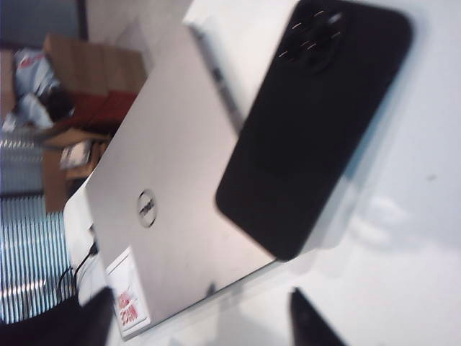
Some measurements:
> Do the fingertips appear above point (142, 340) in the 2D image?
yes
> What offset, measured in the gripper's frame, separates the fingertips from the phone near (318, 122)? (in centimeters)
right: 5.8 / up: 0.0 / forward: 13.0
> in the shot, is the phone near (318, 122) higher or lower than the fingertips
higher
